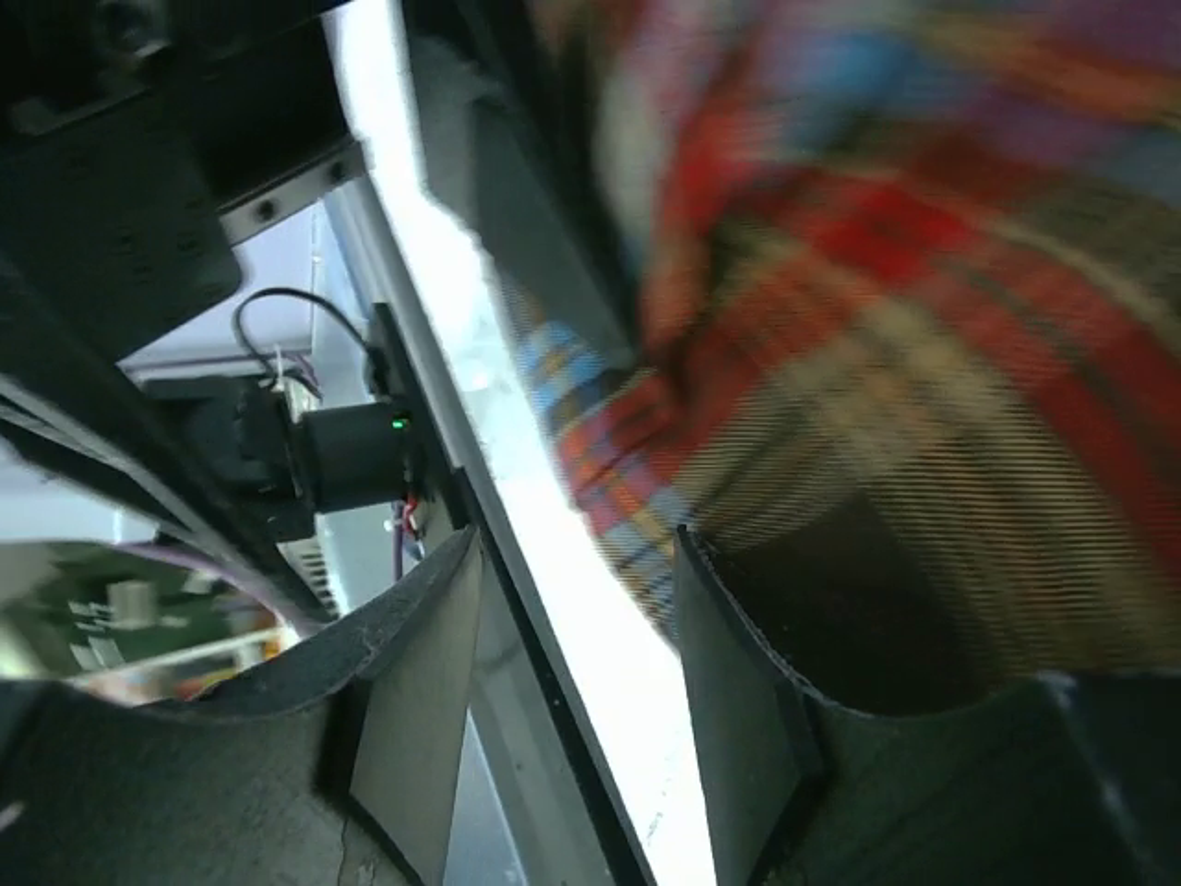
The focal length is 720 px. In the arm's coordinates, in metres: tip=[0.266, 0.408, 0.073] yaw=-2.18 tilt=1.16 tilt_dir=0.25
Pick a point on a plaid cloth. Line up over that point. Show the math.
Plaid cloth: pixel (895, 213)
Going straight down, the gripper lands at: (642, 531)
Error right in the image ≈ 0.045 m
Error up in the image ≈ 0.063 m
Image right, in the arm's axes = (cos(yaw), sin(yaw)) = (cos(-2.18), sin(-2.18)) = (-0.572, -0.820)
Image up, in the arm's axes = (-sin(yaw), cos(yaw)) = (0.820, -0.572)
Move = error right · image right + error up · image up = 0.045 · (-0.572, -0.820) + 0.063 · (0.820, -0.572) = (0.026, -0.073) m
New position = tip + move = (0.266, 0.408) + (0.026, -0.073) = (0.292, 0.335) m
Length of the move = √(0.026² + (-0.073)²) = 0.077 m
Lined up before the move (within 0.02 m)? 0.077 ≥ 0.02, so no
